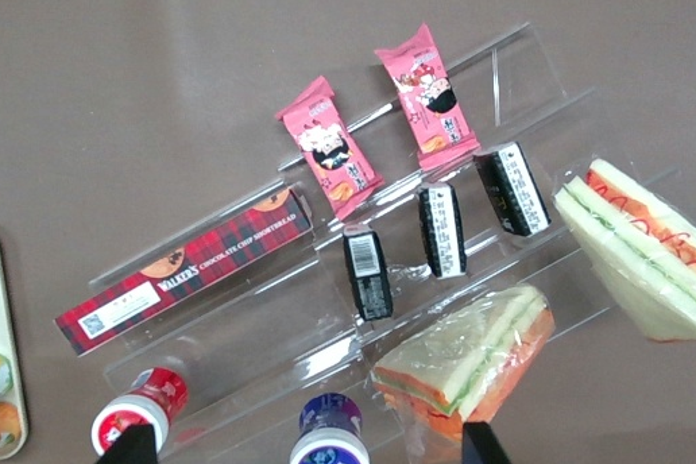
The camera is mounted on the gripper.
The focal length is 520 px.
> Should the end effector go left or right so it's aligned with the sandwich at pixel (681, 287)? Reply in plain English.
Right, no doubt.
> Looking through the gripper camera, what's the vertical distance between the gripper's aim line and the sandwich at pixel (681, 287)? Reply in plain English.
About 0.6 cm up.
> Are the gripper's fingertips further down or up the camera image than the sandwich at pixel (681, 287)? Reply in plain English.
The gripper's fingertips are further down in the camera image.
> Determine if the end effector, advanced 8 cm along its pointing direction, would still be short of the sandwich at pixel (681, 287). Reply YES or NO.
YES
